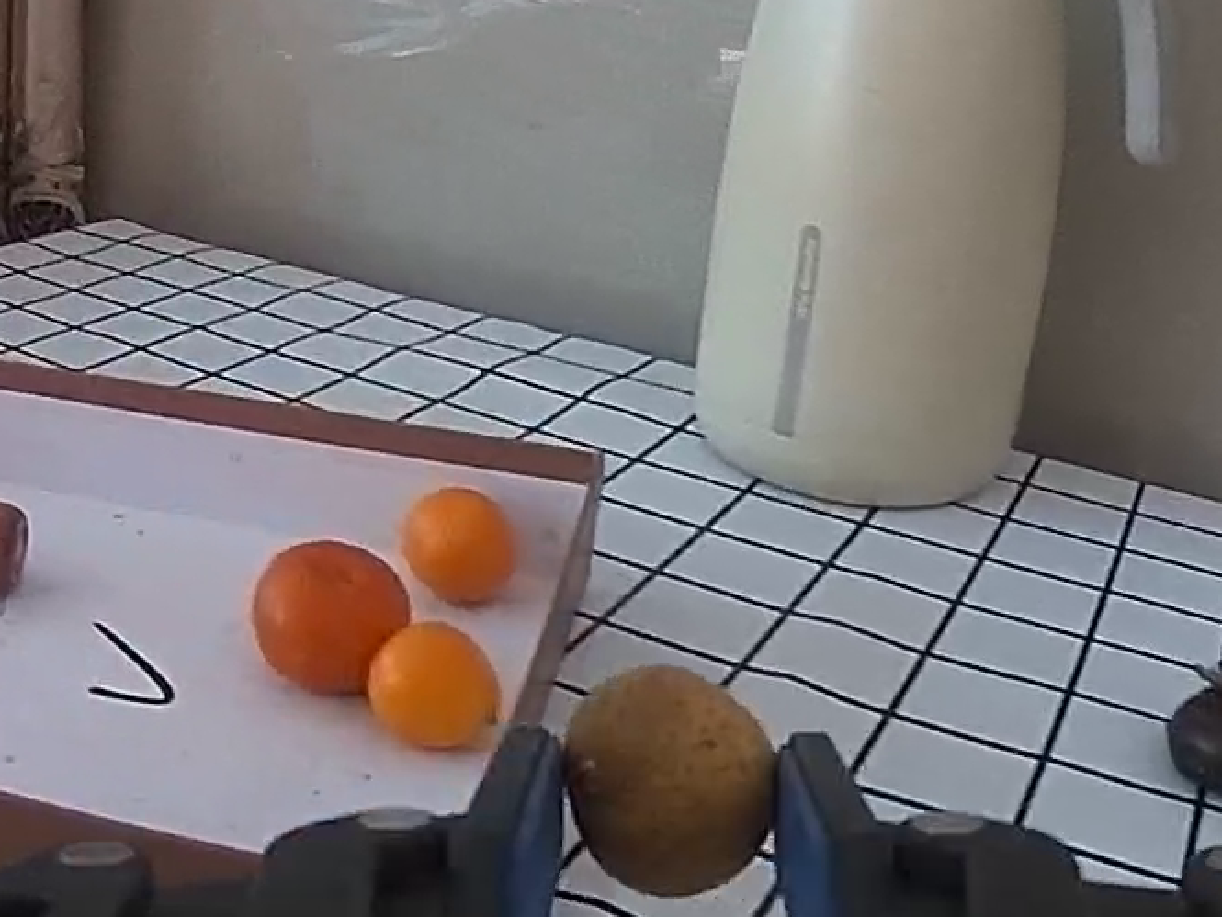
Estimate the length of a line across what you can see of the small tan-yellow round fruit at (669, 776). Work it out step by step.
Real size ~ 2.5 cm
Opposite edges: (669, 667), (669, 895)
Size in pixels = 895 - 667 = 228 px
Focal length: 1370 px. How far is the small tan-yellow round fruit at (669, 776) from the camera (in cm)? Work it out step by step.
Distance from the camera = focal length * real size / size in pixels = 1370 * 2.5 / 228 = 15.0 cm
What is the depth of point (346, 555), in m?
0.36
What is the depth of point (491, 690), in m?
0.35
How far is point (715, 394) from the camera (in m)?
0.55
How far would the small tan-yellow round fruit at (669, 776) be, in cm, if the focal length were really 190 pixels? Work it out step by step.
Distance from the camera = focal length * real size / size in pixels = 190 * 2.5 / 228 = 2.1 cm
